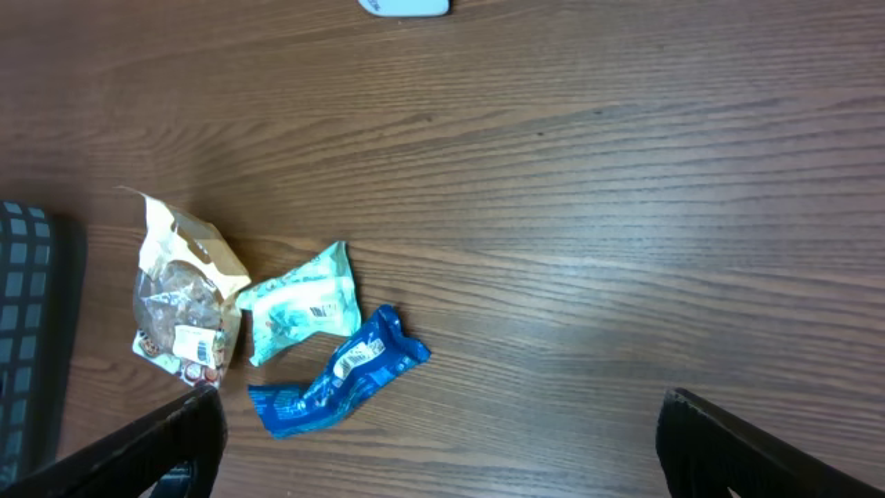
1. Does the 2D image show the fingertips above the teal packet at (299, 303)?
No.
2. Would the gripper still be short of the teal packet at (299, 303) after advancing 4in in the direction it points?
yes
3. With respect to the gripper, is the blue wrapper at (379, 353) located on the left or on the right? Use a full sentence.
In this image, the blue wrapper at (379, 353) sits on the gripper's left.
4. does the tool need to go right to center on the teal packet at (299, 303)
no
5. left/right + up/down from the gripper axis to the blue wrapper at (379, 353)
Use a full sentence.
To line the gripper up with the blue wrapper at (379, 353) in its own frame, it should move 2.0in left and 6.4in down.
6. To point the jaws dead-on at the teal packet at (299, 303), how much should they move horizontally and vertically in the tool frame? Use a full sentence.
To center the teal packet at (299, 303) on the tool axis, the gripper moves 4.9in left and 5.4in down.
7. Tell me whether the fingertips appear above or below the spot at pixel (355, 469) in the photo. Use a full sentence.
In the photo, the fingertips are above the spot at pixel (355, 469).
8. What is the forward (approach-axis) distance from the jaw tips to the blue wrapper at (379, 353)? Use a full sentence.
Projected onto the approach axis, the distance from the fingertips to the blue wrapper at (379, 353) comes to 9.0in.
